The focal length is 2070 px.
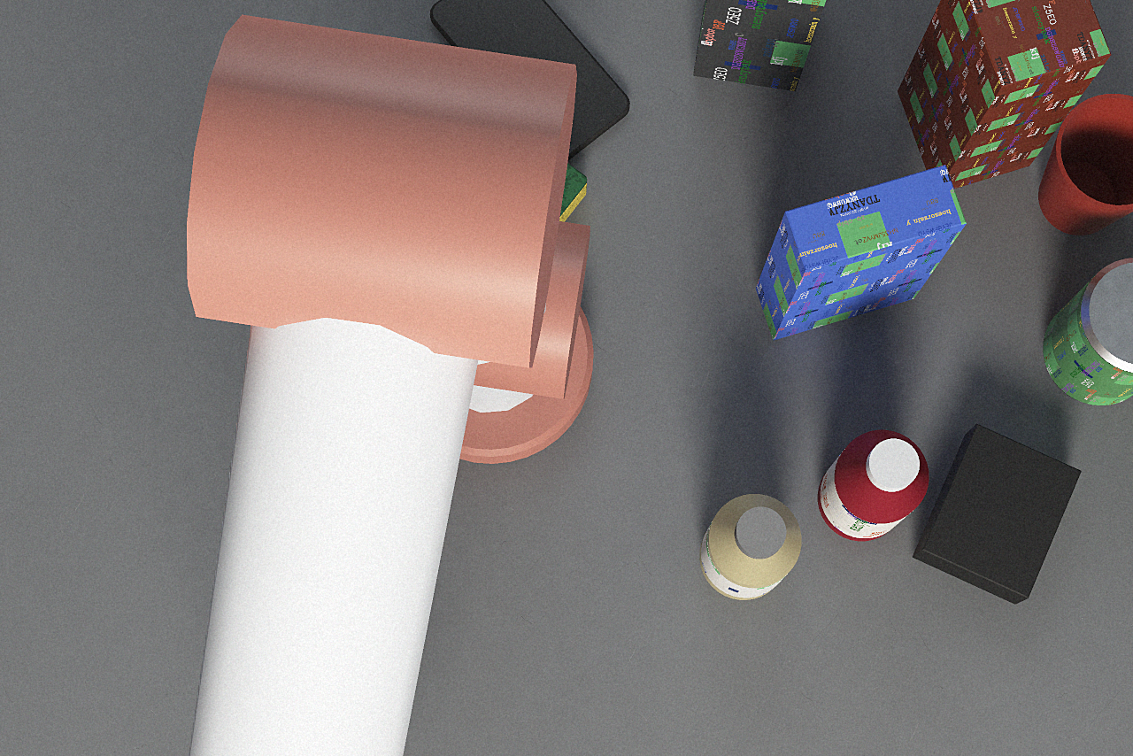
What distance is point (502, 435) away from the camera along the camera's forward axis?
4.384 feet

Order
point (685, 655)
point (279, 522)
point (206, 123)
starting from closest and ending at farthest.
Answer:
1. point (206, 123)
2. point (279, 522)
3. point (685, 655)

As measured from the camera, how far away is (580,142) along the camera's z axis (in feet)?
4.612

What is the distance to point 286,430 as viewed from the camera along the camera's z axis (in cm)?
69.1

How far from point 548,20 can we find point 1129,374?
0.459 metres

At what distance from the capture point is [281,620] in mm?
712

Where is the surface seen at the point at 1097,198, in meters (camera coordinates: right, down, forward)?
(0.360, -0.122, 1.404)

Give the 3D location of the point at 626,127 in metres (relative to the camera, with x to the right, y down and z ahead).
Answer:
(0.041, -0.172, 1.417)

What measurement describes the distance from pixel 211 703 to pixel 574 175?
69.4cm

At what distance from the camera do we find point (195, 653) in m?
1.340

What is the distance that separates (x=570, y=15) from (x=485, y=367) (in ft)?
1.186

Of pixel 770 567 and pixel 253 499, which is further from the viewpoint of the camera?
pixel 770 567

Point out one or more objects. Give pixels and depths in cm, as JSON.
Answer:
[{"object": "bottle", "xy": [873, 485], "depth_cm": 124.4}]

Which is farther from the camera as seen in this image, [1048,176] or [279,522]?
[1048,176]

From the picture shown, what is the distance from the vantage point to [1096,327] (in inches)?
50.26

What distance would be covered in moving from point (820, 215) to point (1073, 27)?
0.602 feet

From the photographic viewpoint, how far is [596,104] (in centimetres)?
141.1

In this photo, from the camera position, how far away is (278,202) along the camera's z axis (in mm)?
646
